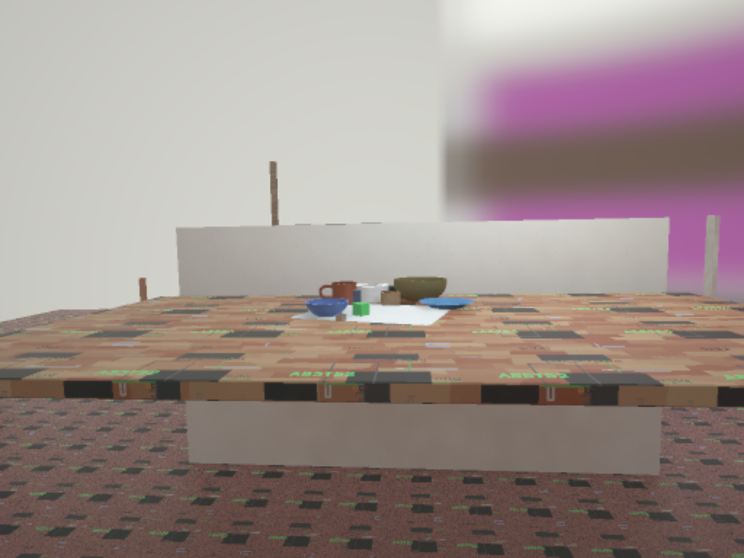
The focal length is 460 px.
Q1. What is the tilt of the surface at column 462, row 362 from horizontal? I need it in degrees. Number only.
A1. 0

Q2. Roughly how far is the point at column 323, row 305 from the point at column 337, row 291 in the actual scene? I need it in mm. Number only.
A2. 217

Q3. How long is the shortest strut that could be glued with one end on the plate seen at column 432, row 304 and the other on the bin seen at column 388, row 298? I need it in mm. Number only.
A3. 56

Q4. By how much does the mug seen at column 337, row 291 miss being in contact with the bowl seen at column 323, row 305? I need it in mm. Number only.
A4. 106

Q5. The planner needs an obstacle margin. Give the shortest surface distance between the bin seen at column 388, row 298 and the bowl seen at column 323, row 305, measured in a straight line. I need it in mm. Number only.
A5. 144

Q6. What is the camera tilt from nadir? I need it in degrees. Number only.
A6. 85

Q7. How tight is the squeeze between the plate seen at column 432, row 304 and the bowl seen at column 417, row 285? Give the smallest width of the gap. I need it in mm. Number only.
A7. 20

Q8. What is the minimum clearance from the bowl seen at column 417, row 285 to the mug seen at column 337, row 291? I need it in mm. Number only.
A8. 117

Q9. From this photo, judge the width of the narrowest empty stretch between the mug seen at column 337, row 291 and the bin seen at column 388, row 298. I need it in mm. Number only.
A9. 68

